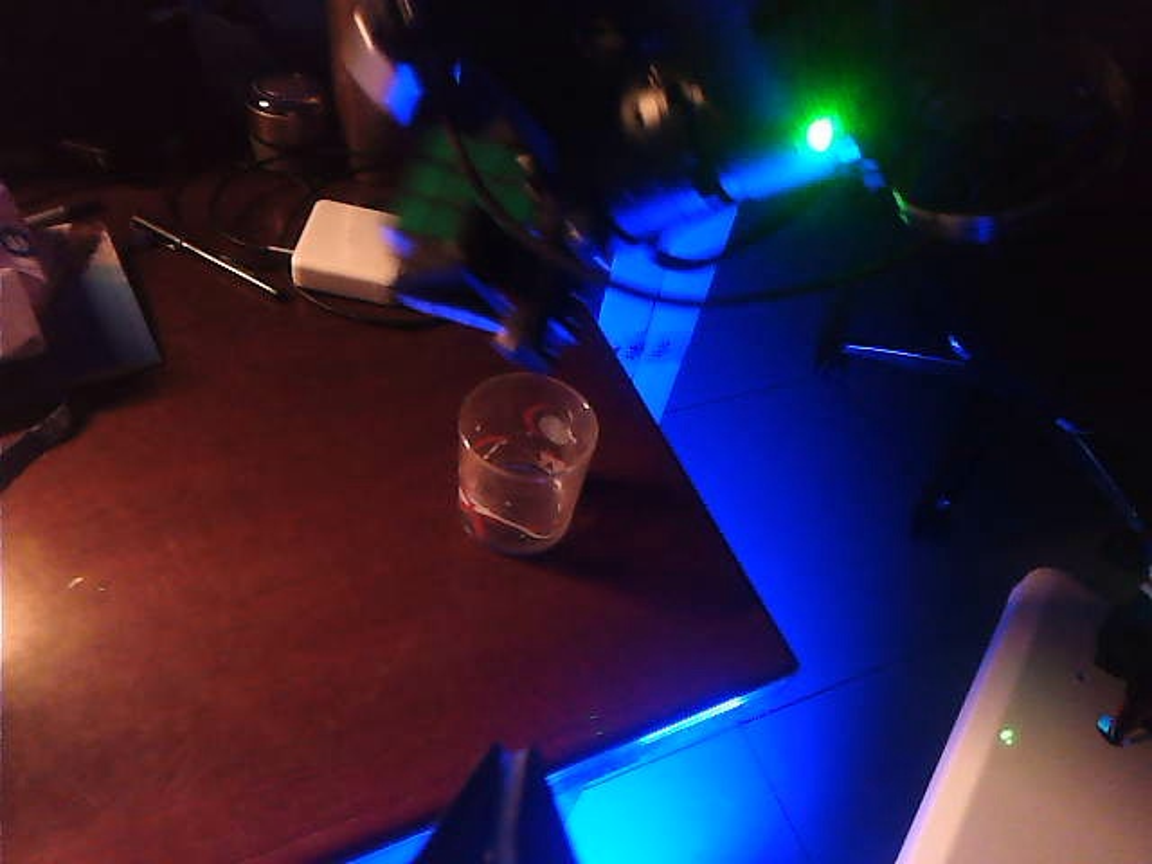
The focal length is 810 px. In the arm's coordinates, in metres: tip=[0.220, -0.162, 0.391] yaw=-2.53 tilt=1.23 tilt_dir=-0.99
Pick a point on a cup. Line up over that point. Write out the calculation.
Cup: pixel (530, 431)
Spot straight below the gripper: below the picture
Error right in the picture ~ -0.003 m
Error up in the picture ~ 0.297 m
Picture right, in the arm's axes = (cos(yaw), sin(yaw)) = (cos(-2.53), sin(-2.53)) = (-0.819, -0.574)
Picture up, in the arm's axes = (-sin(yaw), cos(yaw)) = (0.574, -0.819)
Move = error right * picture right + error up * picture up = -0.003 * (-0.819, -0.574) + 0.297 * (0.574, -0.819) = (0.173, -0.242) m
Target = tip + move = (0.220, -0.162) + (0.173, -0.242) = (0.393, -0.404) m
Length of the move = sqrt(0.173**2 + (-0.242)**2) = 0.297 m
Lined up before moving (within 0.02 m)? 0.297 >= 0.02, so no
